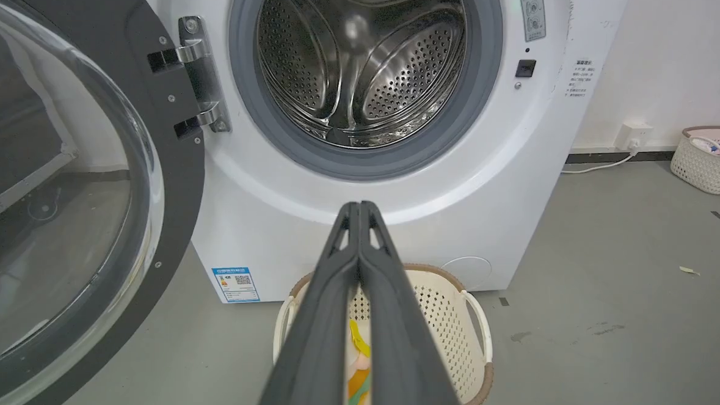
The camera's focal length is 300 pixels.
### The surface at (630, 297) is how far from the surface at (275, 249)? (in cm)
77.6

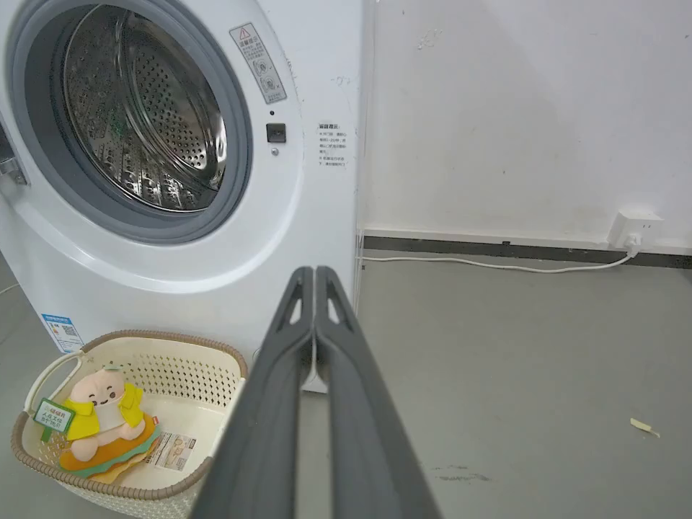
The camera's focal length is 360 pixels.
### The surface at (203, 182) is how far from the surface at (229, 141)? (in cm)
12.1

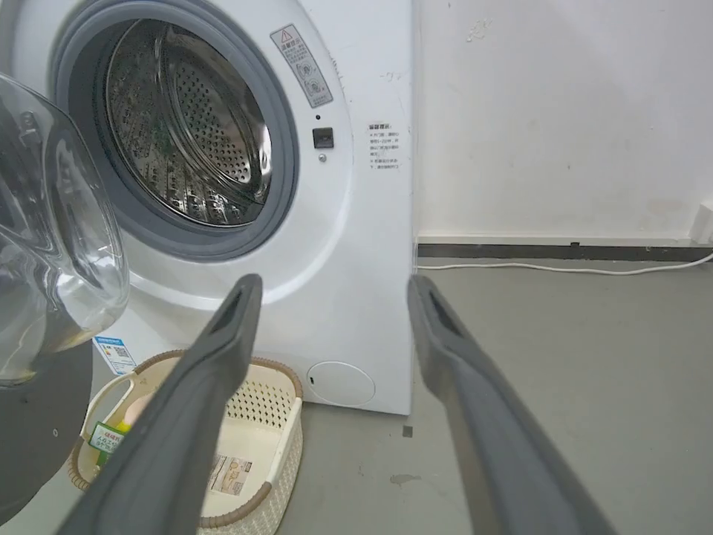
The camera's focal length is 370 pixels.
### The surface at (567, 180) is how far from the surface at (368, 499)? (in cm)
79.0

